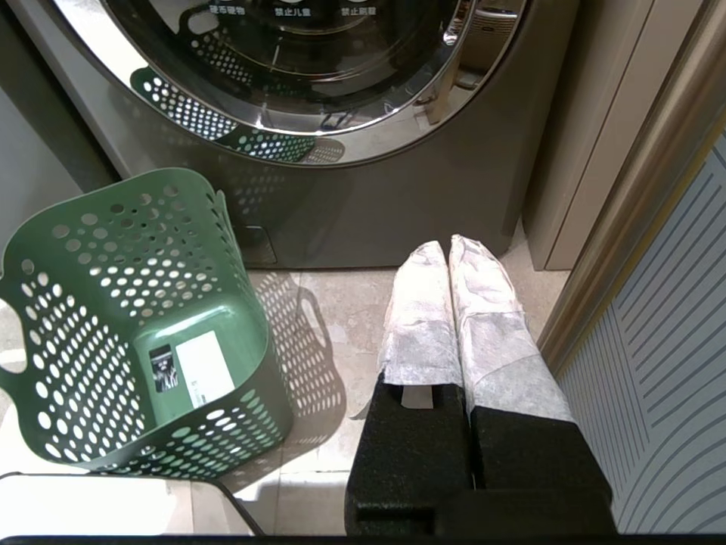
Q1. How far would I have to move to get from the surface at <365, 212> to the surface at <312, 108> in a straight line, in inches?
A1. 8.3

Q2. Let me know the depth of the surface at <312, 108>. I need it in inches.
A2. 25.7

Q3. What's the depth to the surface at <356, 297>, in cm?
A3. 93.2

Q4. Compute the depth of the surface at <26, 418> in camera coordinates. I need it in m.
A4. 0.534

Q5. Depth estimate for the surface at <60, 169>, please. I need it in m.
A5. 0.803

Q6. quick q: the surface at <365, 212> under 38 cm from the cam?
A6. No

